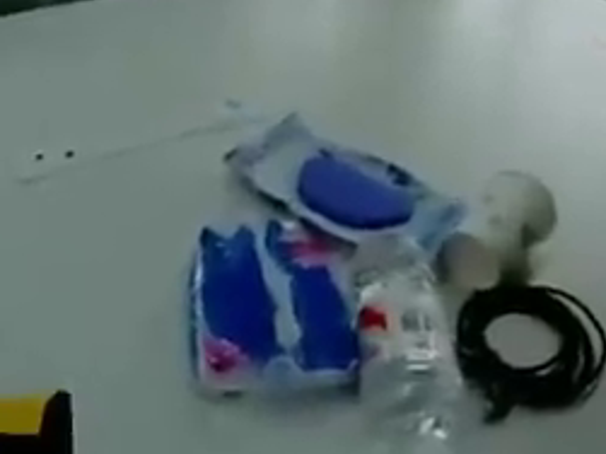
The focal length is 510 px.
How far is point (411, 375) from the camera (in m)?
0.277
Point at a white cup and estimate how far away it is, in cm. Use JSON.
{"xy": [513, 213], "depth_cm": 37.9}
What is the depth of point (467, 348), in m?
0.326
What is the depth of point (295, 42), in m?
0.750
